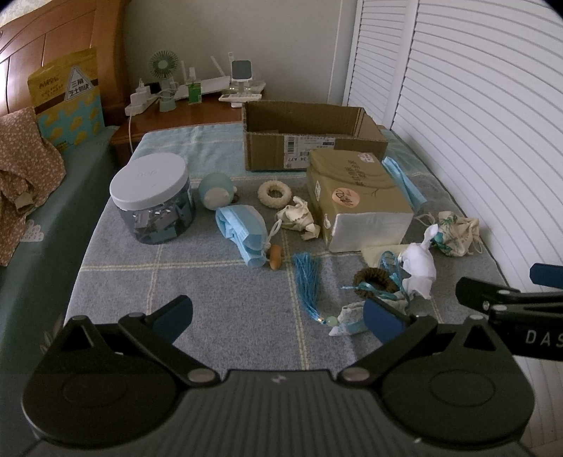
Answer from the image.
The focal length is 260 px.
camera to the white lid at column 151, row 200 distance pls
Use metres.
~0.251 meters

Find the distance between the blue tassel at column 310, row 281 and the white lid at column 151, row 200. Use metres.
~0.186 meters

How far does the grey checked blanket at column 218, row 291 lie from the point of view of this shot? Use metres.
~0.257 meters

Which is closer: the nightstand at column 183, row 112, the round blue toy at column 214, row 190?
The round blue toy

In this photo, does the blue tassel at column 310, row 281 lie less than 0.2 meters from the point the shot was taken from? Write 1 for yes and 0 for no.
0

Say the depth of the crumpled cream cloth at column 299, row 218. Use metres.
~0.296 meters

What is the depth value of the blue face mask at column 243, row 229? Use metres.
~0.262 meters

